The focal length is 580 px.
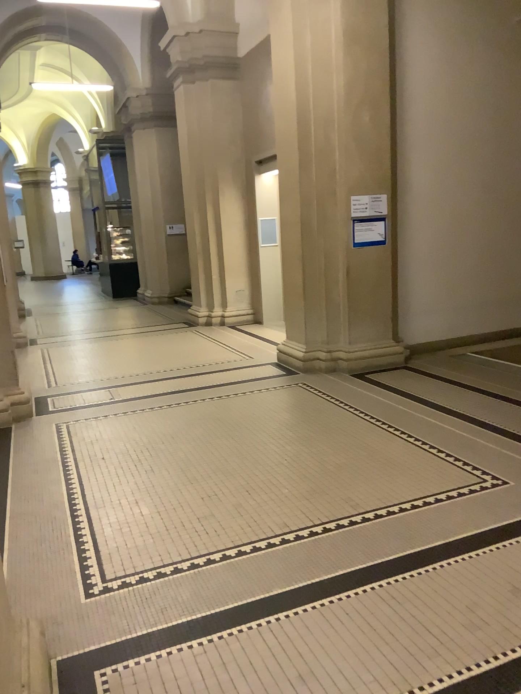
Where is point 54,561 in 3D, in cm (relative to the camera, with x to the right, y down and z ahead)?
(-97, 105, 272)

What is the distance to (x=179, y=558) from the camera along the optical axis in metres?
2.71

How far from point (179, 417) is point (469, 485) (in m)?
2.43

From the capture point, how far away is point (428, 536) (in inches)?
110

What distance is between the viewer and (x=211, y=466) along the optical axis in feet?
12.5

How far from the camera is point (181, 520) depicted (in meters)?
3.08

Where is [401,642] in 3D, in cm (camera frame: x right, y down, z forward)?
(52, 111, 210)

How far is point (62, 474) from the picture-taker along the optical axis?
376cm

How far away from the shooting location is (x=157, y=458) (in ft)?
13.1

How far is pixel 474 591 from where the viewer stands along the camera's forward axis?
2.38 metres

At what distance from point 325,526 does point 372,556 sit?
0.34 metres

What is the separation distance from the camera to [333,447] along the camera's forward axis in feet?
13.2

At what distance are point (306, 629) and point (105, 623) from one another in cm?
79

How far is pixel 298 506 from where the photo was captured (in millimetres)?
3186

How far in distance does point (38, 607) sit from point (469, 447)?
9.08 ft

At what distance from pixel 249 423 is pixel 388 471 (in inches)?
54.3

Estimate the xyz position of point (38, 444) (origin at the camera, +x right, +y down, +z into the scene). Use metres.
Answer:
(-1.67, 0.80, 4.36)
